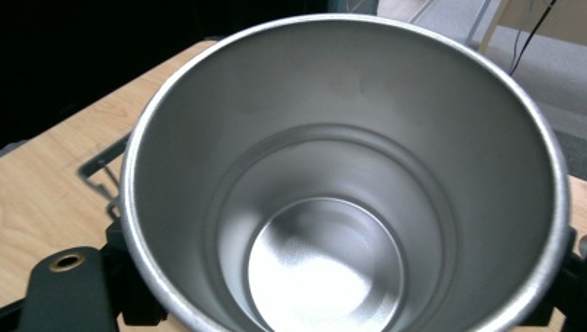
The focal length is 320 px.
[request] Check: the surface at (363, 127) nearer than 20 centimetres to camera?
[reply] Yes.
[request] Check: the surface at (257, 72) nearer than 20 centimetres to camera?
[reply] Yes.
[request] Check: the surface at (526, 22) nearer than 300 centimetres to camera?
[reply] Yes.
